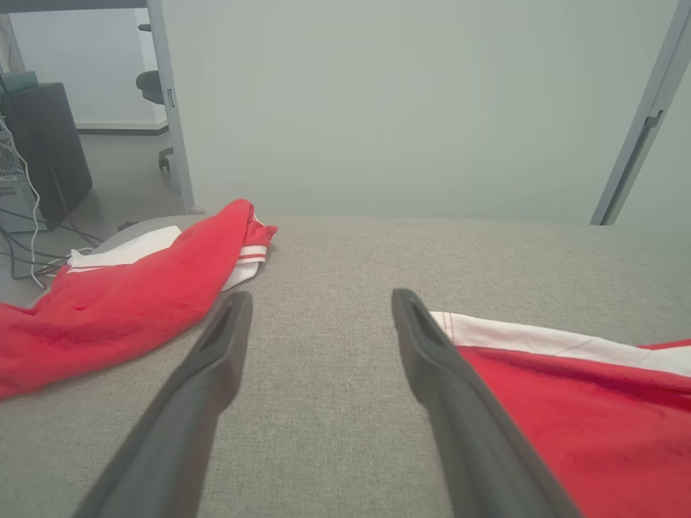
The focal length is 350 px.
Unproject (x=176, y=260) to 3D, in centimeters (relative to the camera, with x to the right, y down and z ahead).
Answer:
(-15.2, 0.2, 31.2)

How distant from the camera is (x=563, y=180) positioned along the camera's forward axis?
833 millimetres

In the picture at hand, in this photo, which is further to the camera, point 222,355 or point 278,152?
point 278,152

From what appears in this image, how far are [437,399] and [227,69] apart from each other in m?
0.807

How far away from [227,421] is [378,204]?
69.6 cm

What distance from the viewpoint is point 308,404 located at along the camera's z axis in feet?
0.807

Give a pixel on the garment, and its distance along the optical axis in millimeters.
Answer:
(623, 417), 233 millimeters

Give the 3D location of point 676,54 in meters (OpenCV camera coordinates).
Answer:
(0.650, -0.404, 0.704)

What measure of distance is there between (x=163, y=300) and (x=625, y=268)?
49.4cm

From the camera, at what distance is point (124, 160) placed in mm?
2120

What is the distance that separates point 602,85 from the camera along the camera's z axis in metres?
0.733

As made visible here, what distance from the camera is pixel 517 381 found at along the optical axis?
25.9 centimetres

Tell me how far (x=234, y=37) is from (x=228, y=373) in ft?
2.577

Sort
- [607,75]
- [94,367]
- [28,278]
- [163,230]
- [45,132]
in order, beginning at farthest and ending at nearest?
[45,132] → [28,278] → [607,75] → [163,230] → [94,367]

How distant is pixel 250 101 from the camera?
0.747m

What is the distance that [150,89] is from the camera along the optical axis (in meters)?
1.481

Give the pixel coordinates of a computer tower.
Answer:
(34, 152)

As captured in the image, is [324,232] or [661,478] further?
[324,232]

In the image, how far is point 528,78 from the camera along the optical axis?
2.389 feet
